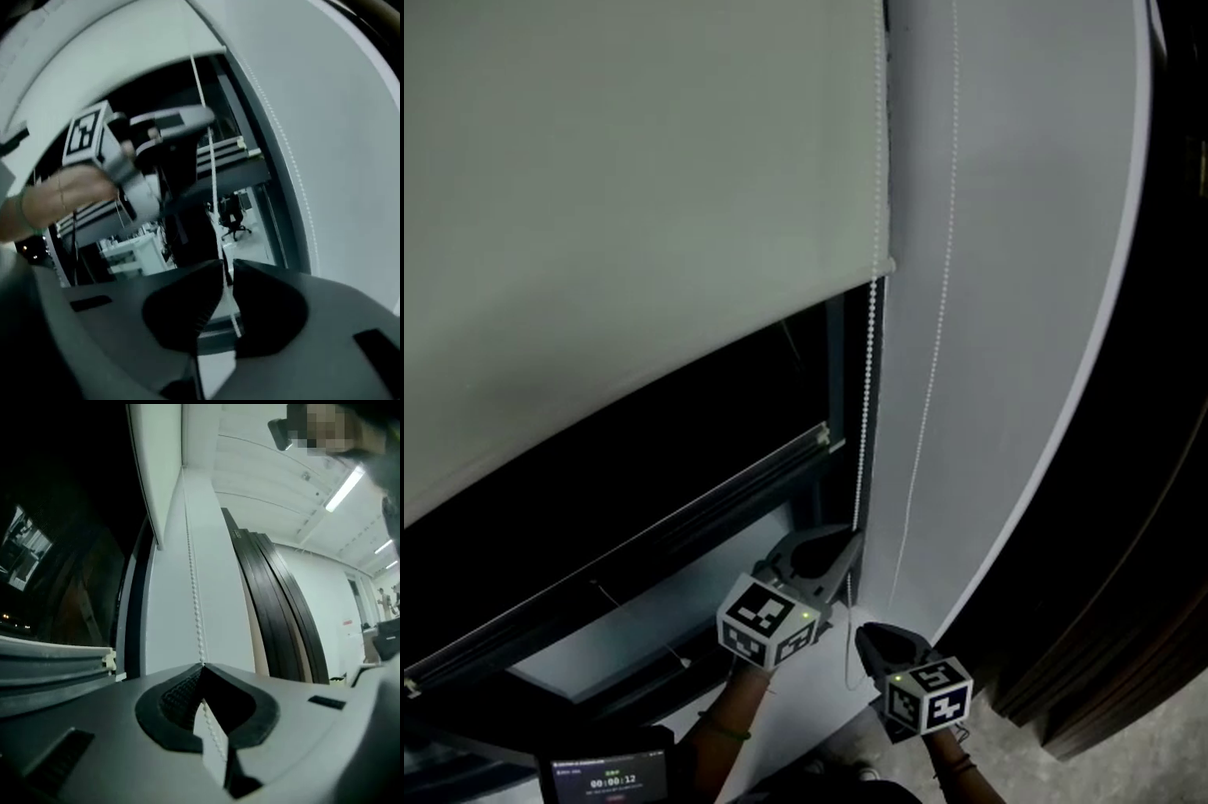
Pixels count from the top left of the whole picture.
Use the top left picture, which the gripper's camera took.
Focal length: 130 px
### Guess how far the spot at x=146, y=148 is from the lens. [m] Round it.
around 0.13 metres

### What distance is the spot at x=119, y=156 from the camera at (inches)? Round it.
around 5 inches

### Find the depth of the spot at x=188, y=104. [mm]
around 344 millimetres

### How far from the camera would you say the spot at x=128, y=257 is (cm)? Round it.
around 171 centimetres

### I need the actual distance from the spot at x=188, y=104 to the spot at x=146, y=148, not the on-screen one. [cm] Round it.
around 32 centimetres

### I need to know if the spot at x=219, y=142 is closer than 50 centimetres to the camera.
yes

